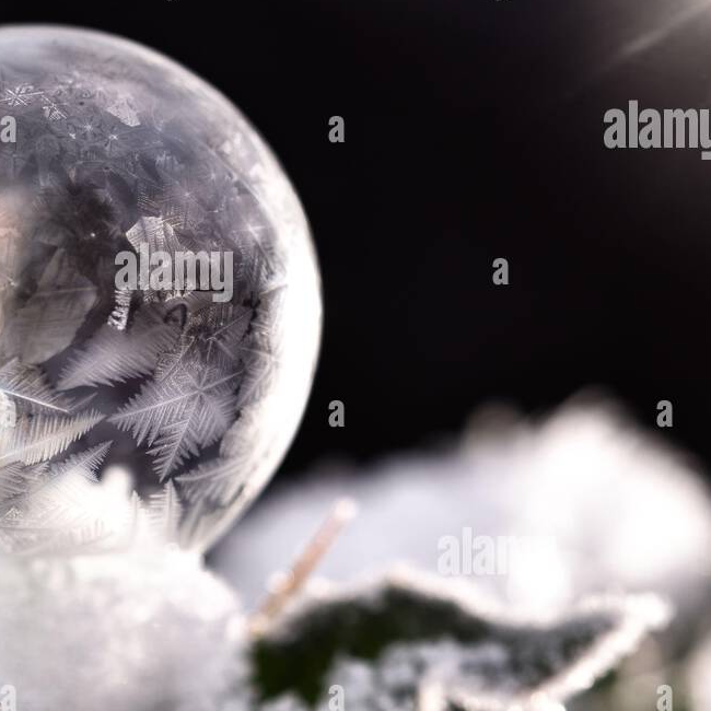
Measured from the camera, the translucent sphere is 5.4 in away.
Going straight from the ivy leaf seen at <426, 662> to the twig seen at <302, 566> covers 0.8 in.
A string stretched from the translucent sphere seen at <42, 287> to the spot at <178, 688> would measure 1.2 in.
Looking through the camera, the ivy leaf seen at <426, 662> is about 5.3 in away.
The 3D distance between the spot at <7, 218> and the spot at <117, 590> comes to 1.1 in.
